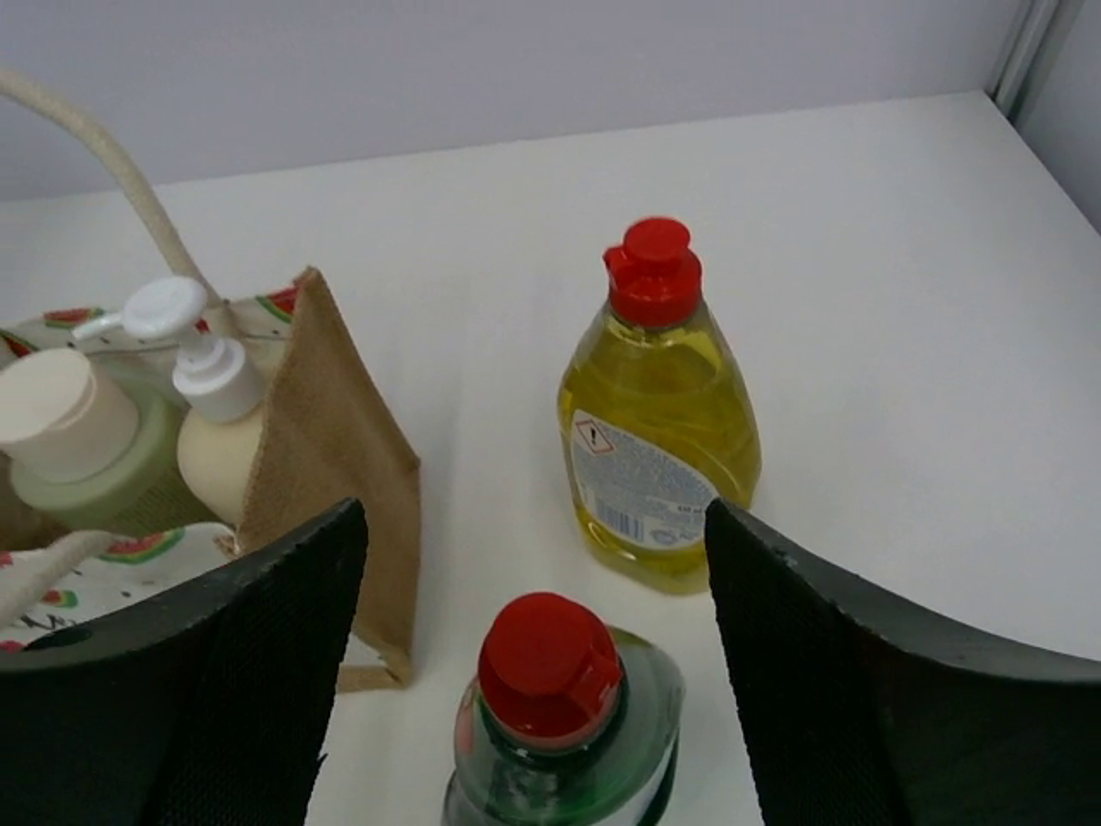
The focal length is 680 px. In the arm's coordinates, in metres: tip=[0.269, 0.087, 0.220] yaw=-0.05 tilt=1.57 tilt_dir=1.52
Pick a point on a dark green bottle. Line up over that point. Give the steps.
Dark green bottle: pixel (568, 727)
Going straight down, the gripper lands at: (602, 750)
Error right in the image ≈ 0.005 m (measured in the arm's xy plane; from this camera angle, the point appears left of the landing spot)
Error up in the image ≈ -0.041 m (measured in the arm's xy plane; from this camera angle, the point appears above the landing spot)
Image right, in the arm's axes = (cos(yaw), sin(yaw)) = (cos(-0.05), sin(-0.05)) = (0.999, -0.050)
Image up, in the arm's axes = (-sin(yaw), cos(yaw)) = (0.050, 0.999)
Move = error right × image right + error up × image up = 0.005 × (0.999, -0.050) + (-0.041) × (0.050, 0.999) = (0.003, -0.041) m
Target = tip + move = (0.269, 0.087) + (0.003, -0.041) = (0.272, 0.046) m
Length of the move = √(0.003² + (-0.041)²) = 0.041 m
Lined up before moving (within 0.02 m)? 0.041 ≥ 0.02, so no
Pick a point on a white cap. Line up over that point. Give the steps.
White cap: pixel (71, 420)
Going straight down, the gripper lands at: (602, 750)
Error right in the image ≈ -0.197 m
Error up in the image ≈ 0.092 m
Image right, in the arm's axes = (cos(yaw), sin(yaw)) = (cos(-0.05), sin(-0.05)) = (0.999, -0.050)
Image up, in the arm's axes = (-sin(yaw), cos(yaw)) = (0.050, 0.999)
Move = error right × image right + error up × image up = -0.197 × (0.999, -0.050) + 0.092 × (0.050, 0.999) = (-0.192, 0.102) m
Target = tip + move = (0.269, 0.087) + (-0.192, 0.102) = (0.077, 0.189) m
Length of the move = √((-0.192)² + 0.102²) = 0.217 m
Lined up before moving (within 0.02 m)? 0.217 ≥ 0.02, so no
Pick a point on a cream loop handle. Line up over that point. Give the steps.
Cream loop handle: pixel (169, 241)
Going straight down, the gripper lands at: (602, 750)
Error right in the image ≈ -0.152 m
Error up in the image ≈ 0.147 m
Image right, in the arm's axes = (cos(yaw), sin(yaw)) = (cos(-0.05), sin(-0.05)) = (0.999, -0.050)
Image up, in the arm's axes = (-sin(yaw), cos(yaw)) = (0.050, 0.999)
Move = error right × image right + error up × image up = -0.152 × (0.999, -0.050) + 0.147 × (0.050, 0.999) = (-0.144, 0.154) m
Target = tip + move = (0.269, 0.087) + (-0.144, 0.154) = (0.125, 0.241) m
Length of the move = √((-0.144)² + 0.154²) = 0.211 m
Lined up before moving (within 0.02 m)? 0.211 ≥ 0.02, so no
